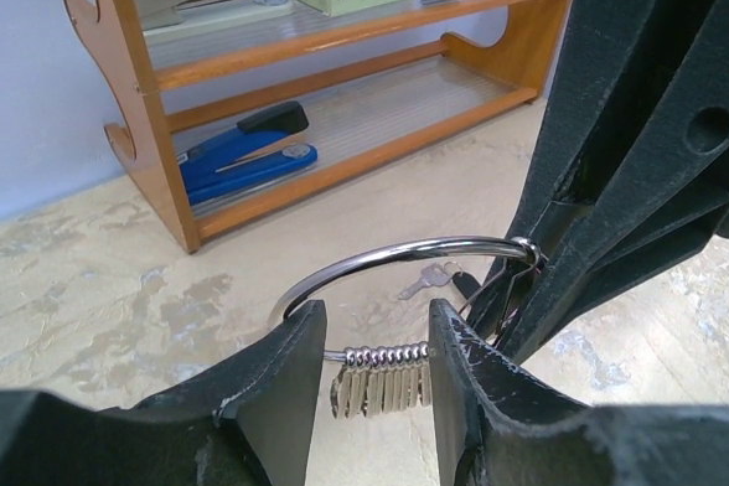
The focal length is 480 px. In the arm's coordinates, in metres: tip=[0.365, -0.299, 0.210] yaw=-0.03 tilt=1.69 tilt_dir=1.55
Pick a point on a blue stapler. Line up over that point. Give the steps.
Blue stapler: at (260, 150)
Going straight down, the gripper lands at: (372, 370)
Error right in the picture ≈ -0.116 m
Error up in the picture ≈ 0.309 m
Picture right, in the arm's axes = (cos(yaw), sin(yaw)) = (cos(-0.03), sin(-0.03)) = (1.000, -0.030)
Picture up, in the arm's axes = (-sin(yaw), cos(yaw)) = (0.030, 1.000)
Move = error right × picture right + error up × picture up = -0.116 × (1.000, -0.030) + 0.309 × (0.030, 1.000) = (-0.107, 0.312) m
New position = tip + move = (0.365, -0.299) + (-0.107, 0.312) = (0.258, 0.013) m
Distance to move = √((-0.107)² + 0.312²) = 0.330 m
Lined up before moving (within 0.02 m)? 0.330 ≥ 0.02, so no
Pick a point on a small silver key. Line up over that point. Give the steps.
Small silver key: at (437, 275)
Going straight down, the gripper lands at: (372, 370)
Error right in the picture ≈ 0.054 m
Error up in the picture ≈ 0.196 m
Picture right, in the arm's axes = (cos(yaw), sin(yaw)) = (cos(-0.03), sin(-0.03)) = (1.000, -0.030)
Picture up, in the arm's axes = (-sin(yaw), cos(yaw)) = (0.030, 1.000)
Move = error right × picture right + error up × picture up = 0.054 × (1.000, -0.030) + 0.196 × (0.030, 1.000) = (0.060, 0.194) m
New position = tip + move = (0.365, -0.299) + (0.060, 0.194) = (0.425, -0.105) m
Distance to move = √(0.060² + 0.194²) = 0.203 m
Lined up before moving (within 0.02 m)? 0.203 ≥ 0.02, so no
